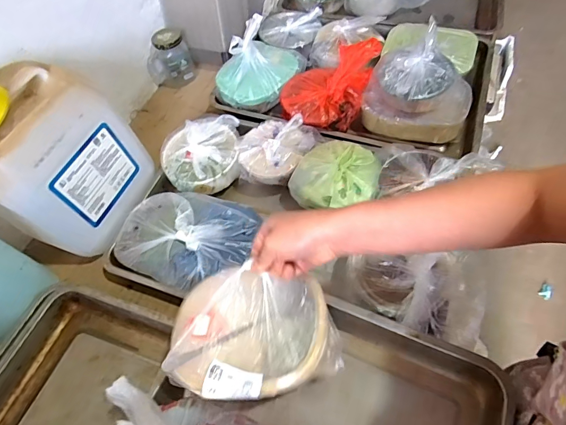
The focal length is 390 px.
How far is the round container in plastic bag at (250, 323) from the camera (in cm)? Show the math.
Edges: (161, 365), (340, 365)
Real size ~ 20.0 cm
Apparent size = 340 - 161 = 179 px
Distance from the camera = focal length * real size / apparent size = 390 * 20.0 / 179 = 43.6 cm
